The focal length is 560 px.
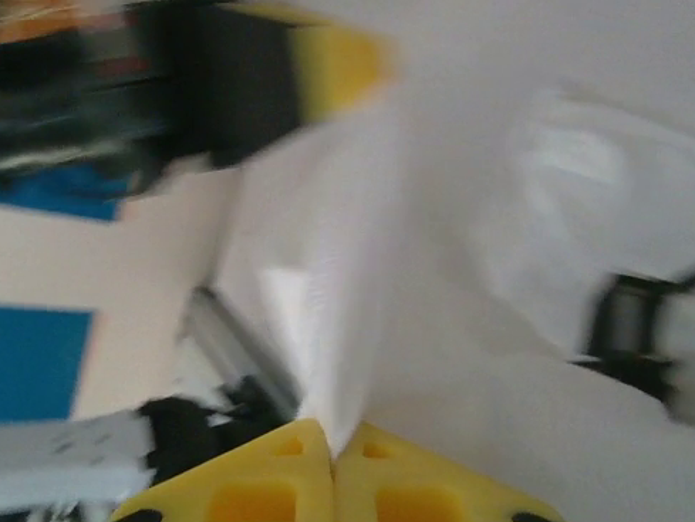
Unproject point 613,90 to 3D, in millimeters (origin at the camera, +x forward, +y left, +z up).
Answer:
(332, -157, 101)

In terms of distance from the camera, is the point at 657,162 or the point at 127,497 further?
the point at 127,497

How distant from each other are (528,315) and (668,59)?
16.6cm

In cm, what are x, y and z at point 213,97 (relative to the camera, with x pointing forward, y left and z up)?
(20.9, 5.1, 6.2)

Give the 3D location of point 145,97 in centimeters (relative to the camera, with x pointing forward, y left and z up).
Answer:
(19.3, 7.1, 5.8)

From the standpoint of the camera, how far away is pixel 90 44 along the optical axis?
0.19 metres

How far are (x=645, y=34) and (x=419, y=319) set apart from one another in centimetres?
23.9

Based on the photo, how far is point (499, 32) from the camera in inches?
15.99

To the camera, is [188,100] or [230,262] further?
[230,262]

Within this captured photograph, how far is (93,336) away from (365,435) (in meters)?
0.74

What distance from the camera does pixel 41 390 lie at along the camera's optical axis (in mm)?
713

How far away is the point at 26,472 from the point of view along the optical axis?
0.41 m

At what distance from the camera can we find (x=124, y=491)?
0.45m

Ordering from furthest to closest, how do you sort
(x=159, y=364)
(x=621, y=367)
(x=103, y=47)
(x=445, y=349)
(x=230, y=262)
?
(x=159, y=364) → (x=230, y=262) → (x=445, y=349) → (x=621, y=367) → (x=103, y=47)

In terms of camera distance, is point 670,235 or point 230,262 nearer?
point 670,235

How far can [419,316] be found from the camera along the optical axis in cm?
43.5

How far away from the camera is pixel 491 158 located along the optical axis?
39.9 cm

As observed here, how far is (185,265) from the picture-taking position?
0.77 meters

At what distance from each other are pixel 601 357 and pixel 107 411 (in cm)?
70.8

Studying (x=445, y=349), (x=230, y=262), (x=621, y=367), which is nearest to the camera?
(x=621, y=367)

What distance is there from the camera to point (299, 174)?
0.61m

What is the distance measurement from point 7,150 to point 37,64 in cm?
4.0

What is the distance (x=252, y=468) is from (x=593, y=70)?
348mm
